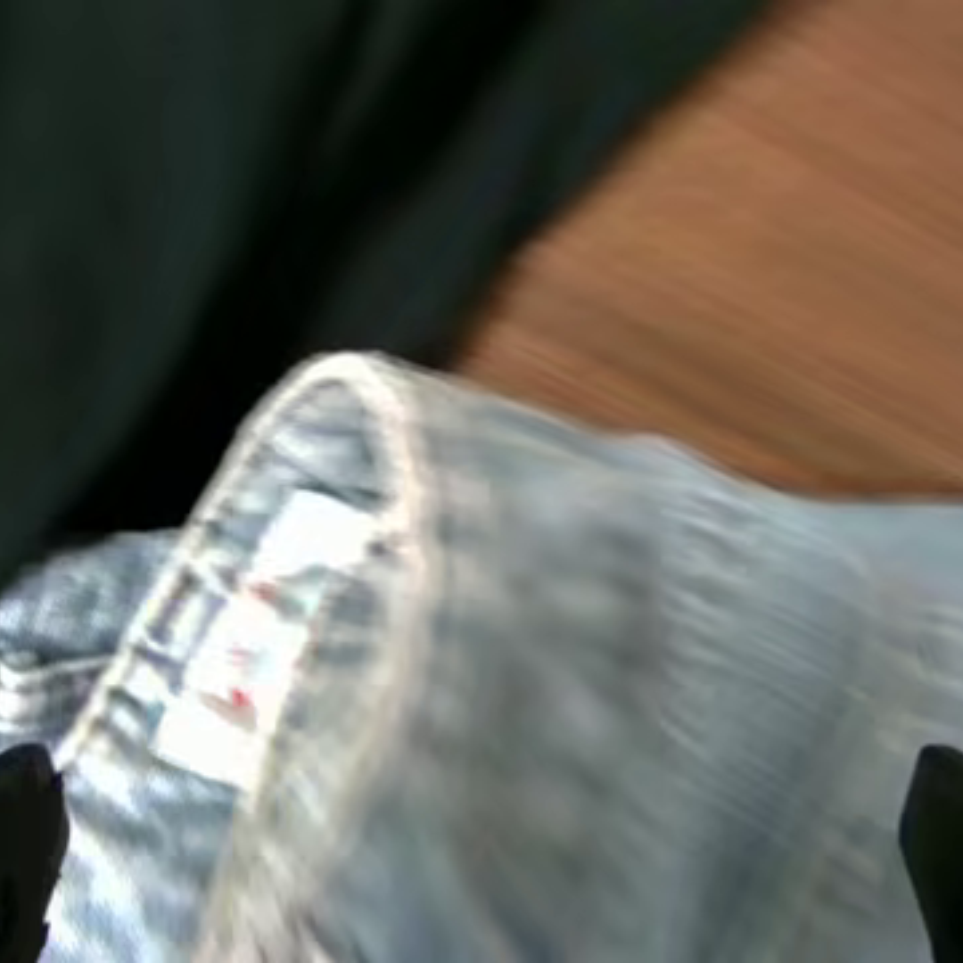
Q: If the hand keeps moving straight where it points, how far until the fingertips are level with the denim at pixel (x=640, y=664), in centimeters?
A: 6.0
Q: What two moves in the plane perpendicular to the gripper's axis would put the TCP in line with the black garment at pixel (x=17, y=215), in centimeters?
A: left: 7.5, up: 5.0
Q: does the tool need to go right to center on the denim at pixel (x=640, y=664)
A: Yes
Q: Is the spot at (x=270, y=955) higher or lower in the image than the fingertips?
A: Lower
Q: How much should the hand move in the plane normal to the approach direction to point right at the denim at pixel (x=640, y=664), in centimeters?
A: right: 2.8, down: 2.9
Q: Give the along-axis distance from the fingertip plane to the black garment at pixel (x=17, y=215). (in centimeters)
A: 7.2
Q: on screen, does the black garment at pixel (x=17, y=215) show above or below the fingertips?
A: Above
